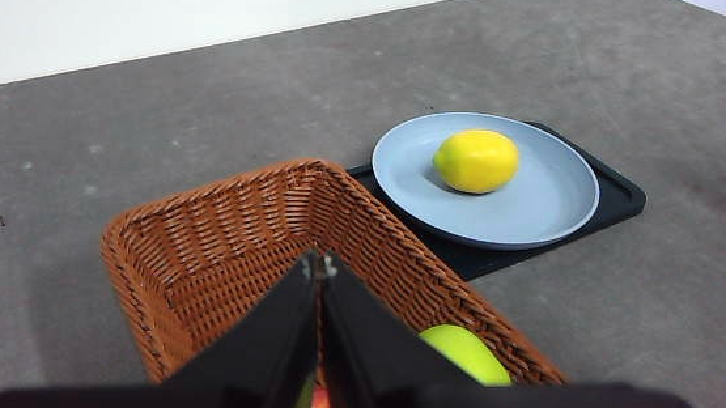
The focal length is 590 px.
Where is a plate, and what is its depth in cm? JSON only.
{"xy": [551, 196], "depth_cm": 55.2}
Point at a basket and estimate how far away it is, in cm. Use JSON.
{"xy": [194, 255], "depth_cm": 46.2}
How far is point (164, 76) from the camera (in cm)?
75.6
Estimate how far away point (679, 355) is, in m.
0.42
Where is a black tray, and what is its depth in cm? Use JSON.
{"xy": [620, 196], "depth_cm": 55.9}
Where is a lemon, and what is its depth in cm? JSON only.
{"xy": [475, 160], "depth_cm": 52.2}
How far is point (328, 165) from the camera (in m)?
0.49
